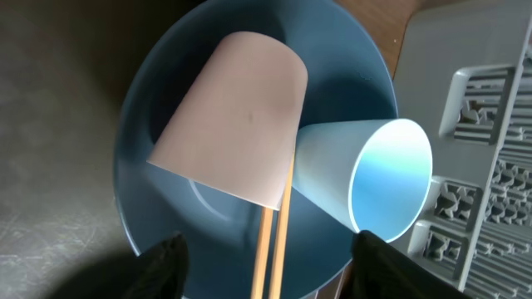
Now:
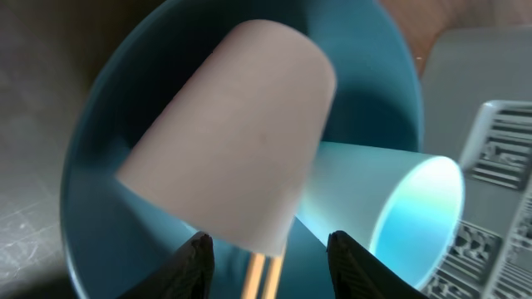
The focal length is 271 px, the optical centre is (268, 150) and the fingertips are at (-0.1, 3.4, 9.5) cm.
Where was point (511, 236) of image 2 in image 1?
[489, 185]
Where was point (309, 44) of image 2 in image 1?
[280, 45]
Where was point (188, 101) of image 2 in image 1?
[192, 101]
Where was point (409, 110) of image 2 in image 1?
[381, 87]
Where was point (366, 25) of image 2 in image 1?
[330, 23]
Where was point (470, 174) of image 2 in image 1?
[450, 137]
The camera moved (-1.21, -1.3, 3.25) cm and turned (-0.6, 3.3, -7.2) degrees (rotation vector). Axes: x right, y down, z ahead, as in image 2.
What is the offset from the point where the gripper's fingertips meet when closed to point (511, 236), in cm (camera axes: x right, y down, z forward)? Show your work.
Same point in image 1: (489, 185)
Lens distortion: small
Corrected for the turn = (489, 185) rotated by (0.6, -3.3, 7.2) degrees = (458, 206)
Parallax in x = 458 - 511 = -53 px
Pixels from centre = 458 - 268 = 190 px
Depth = (focal length * move right - pixels from centre * move ahead) / parallax = (271 * (-1.21) - 190 * 3.25) / (-53) = (-327.91 - 617.5) / (-53) = -945.41 / (-53) = 17.8 cm
Right of the camera: about 16.2 cm
Down from the camera: about 5.8 cm
Offset = (right, down, depth) - fingertips = (16.2, 5.8, 17.8) - (-0.1, 3.4, 9.5) = (16.3, 2.4, 8.3) cm
Between the fingers? no
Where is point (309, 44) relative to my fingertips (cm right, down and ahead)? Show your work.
Same point in image 1: (280, 45)
Lens distortion: small
Corrected for the turn = (280, 45) rotated by (0.6, -3.3, 7.2) degrees = (278, 43)
Parallax in x = 278 - 309 = -31 px
Pixels from centre = 278 - 268 = 10 px
Depth = (focal length * move right - pixels from centre * move ahead) / parallax = (271 * (-1.21) - 10 * 3.25) / (-31) = (-327.91 - 32.5) / (-31) = -360.41 / (-31) = 11.6 cm
Right of the camera = (x - centre x) * depth / focal length = (309 - 268) * 11.6 / 271 = 1.8 cm
Down from the camera = (y - centre y) * depth / focal length = (44 - 150) * 11.6 / 271 = -4.5 cm
Offset = (right, down, depth) - fingertips = (1.8, -4.5, 11.6) - (-0.1, 3.4, 9.5) = (1.9, -7.9, 2.1) cm
Between the fingers? no
